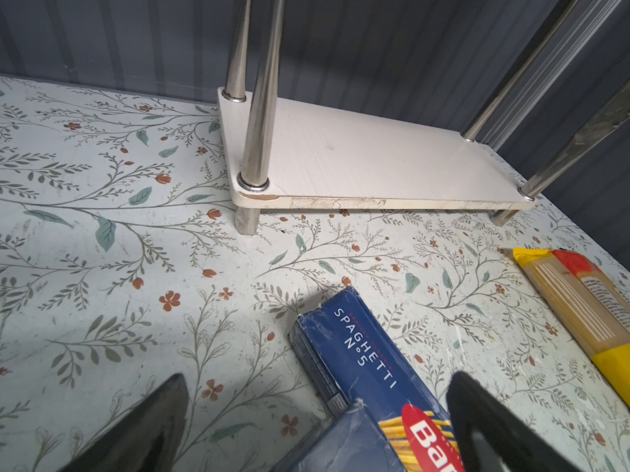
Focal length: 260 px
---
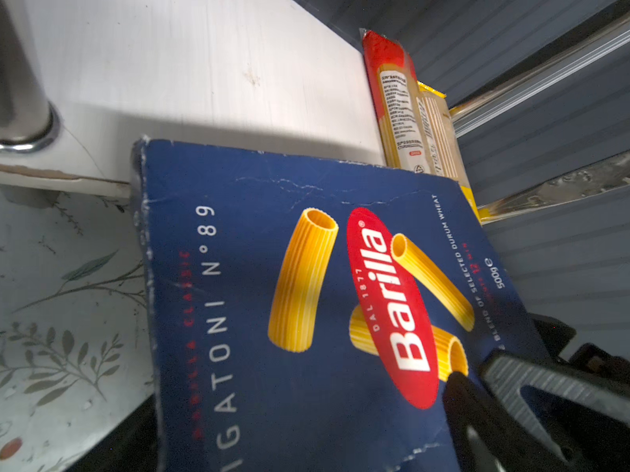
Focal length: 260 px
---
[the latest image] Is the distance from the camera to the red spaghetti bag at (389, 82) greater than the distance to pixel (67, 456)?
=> yes
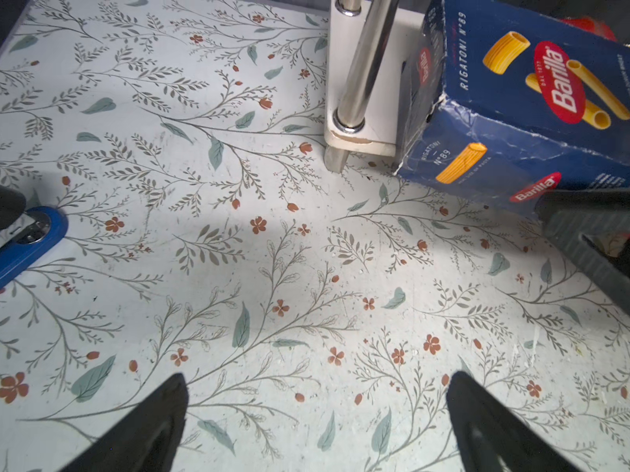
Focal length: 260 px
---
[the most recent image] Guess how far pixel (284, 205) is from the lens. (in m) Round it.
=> 0.28
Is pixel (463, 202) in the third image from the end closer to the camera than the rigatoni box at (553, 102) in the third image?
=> no
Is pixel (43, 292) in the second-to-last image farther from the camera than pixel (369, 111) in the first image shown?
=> no
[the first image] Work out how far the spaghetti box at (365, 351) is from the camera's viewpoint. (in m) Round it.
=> 0.21
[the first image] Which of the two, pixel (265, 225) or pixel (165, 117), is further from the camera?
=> pixel (165, 117)
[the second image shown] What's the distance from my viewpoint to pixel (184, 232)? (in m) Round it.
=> 0.09
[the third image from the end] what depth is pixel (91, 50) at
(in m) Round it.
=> 0.38
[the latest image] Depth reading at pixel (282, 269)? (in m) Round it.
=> 0.25
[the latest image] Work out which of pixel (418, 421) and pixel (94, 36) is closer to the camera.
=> pixel (418, 421)
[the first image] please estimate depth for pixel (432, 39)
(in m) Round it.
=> 0.53
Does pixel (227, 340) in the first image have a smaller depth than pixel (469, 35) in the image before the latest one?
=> yes
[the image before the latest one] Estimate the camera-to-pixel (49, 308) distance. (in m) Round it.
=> 0.14
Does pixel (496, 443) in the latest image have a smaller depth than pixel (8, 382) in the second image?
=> yes
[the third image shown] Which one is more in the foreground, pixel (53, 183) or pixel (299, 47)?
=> pixel (53, 183)
